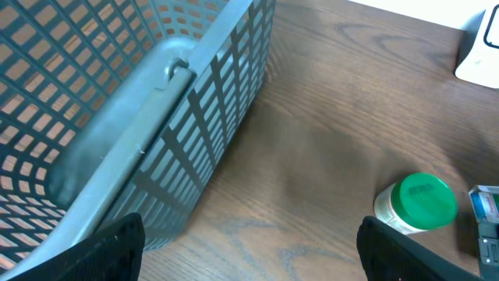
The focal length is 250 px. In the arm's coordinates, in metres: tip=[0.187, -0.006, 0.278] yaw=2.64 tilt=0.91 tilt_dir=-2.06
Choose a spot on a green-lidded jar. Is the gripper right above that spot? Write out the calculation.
Green-lidded jar: pixel (416, 204)
Where the gripper would land: (253, 255)
Gap right in the image ≈ 0.194 m
Gap up in the image ≈ 0.054 m
Image right, in the arm's axes = (cos(yaw), sin(yaw)) = (cos(2.64), sin(2.64)) = (-0.877, 0.481)
Image up, in the arm's axes = (-sin(yaw), cos(yaw)) = (-0.481, -0.877)
Move = gap right * image right + gap up * image up = 0.194 * (-0.877, 0.481) + 0.054 * (-0.481, -0.877) = (-0.196, 0.046) m
New position = tip + move = (0.187, -0.006) + (-0.196, 0.046) = (-0.009, 0.040) m
Distance to move = sqrt((-0.196)^2 + 0.046^2) = 0.201 m
Lined up (within 0.02 m)? 0.201 >= 0.02, so no
